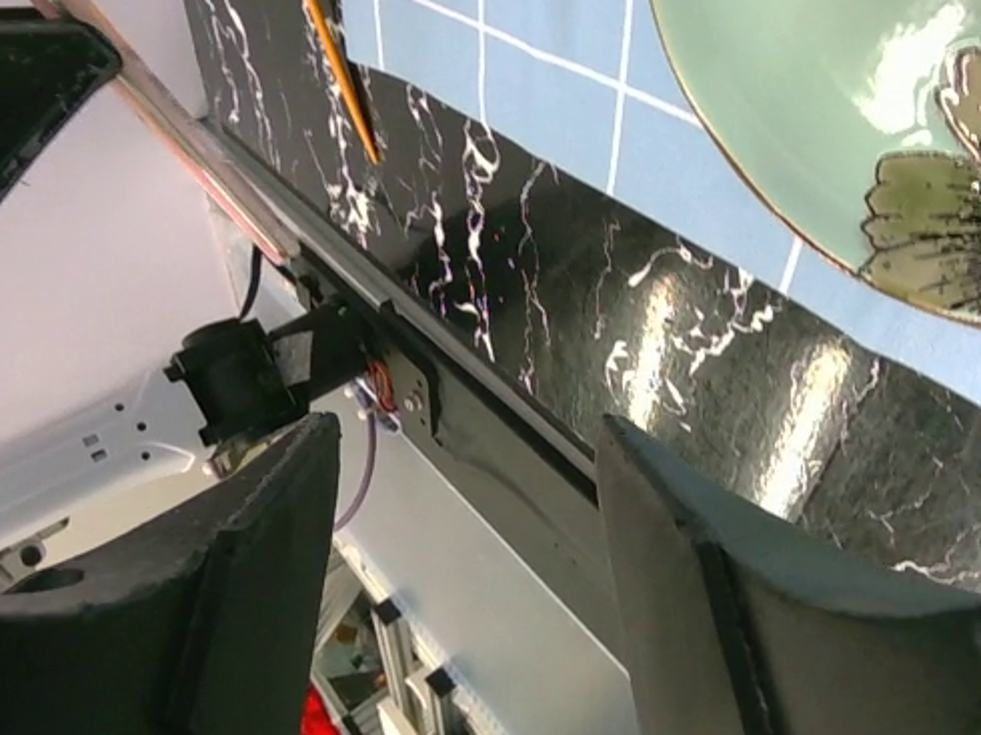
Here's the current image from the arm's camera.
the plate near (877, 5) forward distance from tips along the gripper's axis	11 centimetres
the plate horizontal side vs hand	right
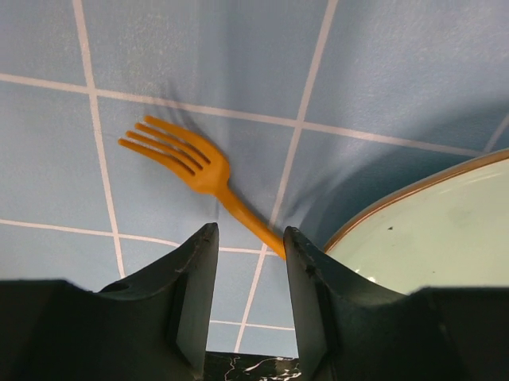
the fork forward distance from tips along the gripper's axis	2 centimetres
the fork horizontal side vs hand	left
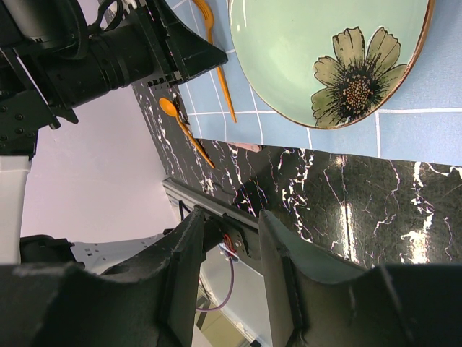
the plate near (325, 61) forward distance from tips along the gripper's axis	17 centimetres
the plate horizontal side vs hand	right
